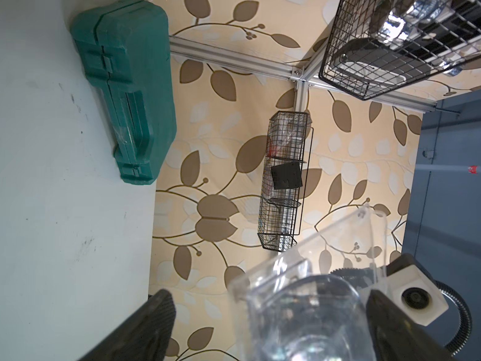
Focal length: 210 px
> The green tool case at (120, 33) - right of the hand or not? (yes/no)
no
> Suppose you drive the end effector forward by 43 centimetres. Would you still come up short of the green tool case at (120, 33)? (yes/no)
no
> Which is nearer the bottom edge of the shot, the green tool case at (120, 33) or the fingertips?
the fingertips
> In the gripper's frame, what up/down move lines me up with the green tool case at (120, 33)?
12.7 centimetres up
